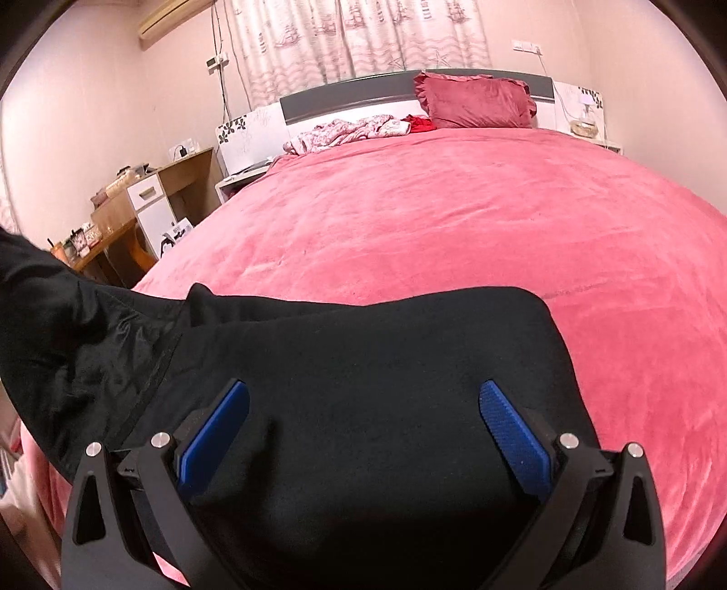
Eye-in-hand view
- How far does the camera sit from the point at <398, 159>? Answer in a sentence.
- The point at <398, 159> lies at roughly 24.6 in from the camera.
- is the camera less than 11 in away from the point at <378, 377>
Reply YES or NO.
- YES
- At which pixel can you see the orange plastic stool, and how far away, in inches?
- This photo doesn't show any orange plastic stool.
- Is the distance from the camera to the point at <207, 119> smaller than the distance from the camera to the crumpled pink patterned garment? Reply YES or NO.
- NO
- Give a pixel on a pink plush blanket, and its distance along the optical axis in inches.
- <455, 218>, 11.5 in
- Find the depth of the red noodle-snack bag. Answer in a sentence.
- I can't tell, because I don't see any red noodle-snack bag.
